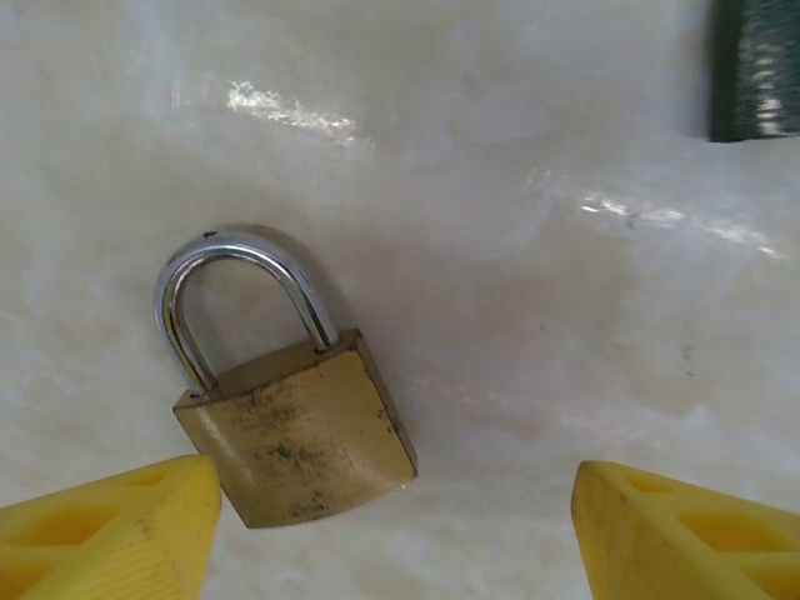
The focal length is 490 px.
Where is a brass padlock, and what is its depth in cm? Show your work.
Position in the image: (298, 425)
Edge pixels: (203, 236), (333, 513)
Size in the image = sqrt((333 - 203)**2 + (513 - 236)**2) = 306 px
Physical size ~ 7.2 cm
Depth = focal length * physical size / size in the image = 490 * 7.2 / 306 = 11.5 cm
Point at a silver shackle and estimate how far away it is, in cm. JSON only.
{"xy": [245, 246], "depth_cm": 10.7}
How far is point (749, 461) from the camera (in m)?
0.13
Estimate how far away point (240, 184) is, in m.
0.11
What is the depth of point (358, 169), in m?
0.11
